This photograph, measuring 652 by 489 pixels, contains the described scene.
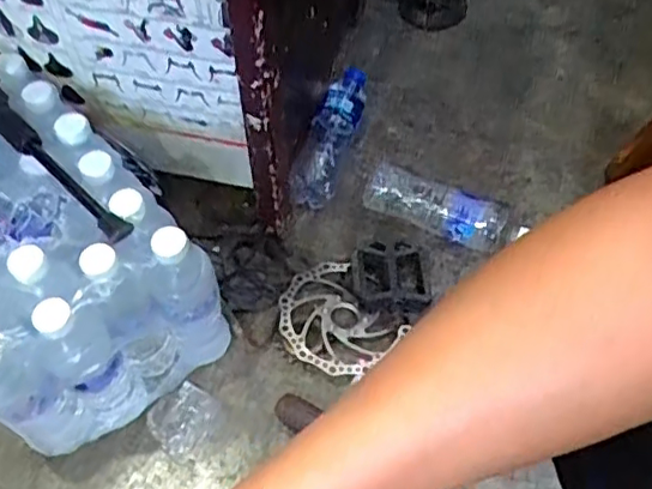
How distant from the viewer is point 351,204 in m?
0.892

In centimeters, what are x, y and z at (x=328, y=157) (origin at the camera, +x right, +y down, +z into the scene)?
(0.4, -11.2, 89.8)

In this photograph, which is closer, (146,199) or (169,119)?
(146,199)

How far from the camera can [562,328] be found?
255mm

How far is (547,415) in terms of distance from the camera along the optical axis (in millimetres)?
261

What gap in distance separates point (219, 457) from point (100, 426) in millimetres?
129

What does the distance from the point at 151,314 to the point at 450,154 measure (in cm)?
47.0

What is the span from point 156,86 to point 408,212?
339mm

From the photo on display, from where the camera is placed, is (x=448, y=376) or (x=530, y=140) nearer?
(x=448, y=376)

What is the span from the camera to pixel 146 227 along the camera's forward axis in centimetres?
65.3

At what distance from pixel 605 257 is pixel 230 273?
2.036ft

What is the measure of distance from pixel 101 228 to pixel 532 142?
57.9 centimetres

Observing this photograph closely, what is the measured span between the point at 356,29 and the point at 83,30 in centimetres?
46.5

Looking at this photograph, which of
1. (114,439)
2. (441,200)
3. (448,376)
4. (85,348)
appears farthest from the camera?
(441,200)

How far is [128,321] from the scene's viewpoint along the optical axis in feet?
2.165

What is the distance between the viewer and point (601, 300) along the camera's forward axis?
9.86 inches

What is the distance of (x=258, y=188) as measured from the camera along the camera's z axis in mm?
784

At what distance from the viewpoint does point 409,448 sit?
0.266 metres

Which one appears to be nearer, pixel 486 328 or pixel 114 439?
pixel 486 328

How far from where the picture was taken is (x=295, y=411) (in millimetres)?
753

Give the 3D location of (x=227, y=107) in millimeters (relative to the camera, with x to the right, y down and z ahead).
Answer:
(-110, -153, 774)

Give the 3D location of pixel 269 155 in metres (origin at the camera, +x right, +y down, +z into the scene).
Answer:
(-0.060, -0.094, 0.728)

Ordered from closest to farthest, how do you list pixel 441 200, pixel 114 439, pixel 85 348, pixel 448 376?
pixel 448 376
pixel 85 348
pixel 114 439
pixel 441 200
